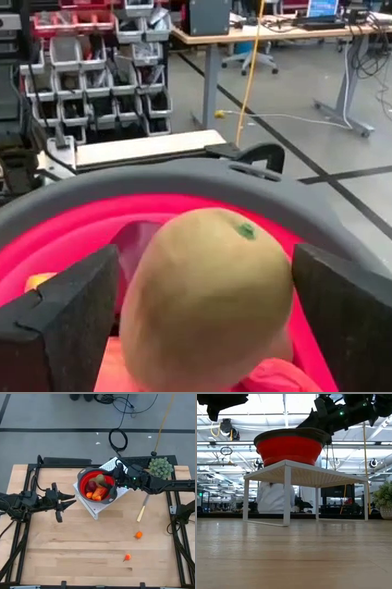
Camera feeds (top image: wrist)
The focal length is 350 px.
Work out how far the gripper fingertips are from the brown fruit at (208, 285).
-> 1.2 cm
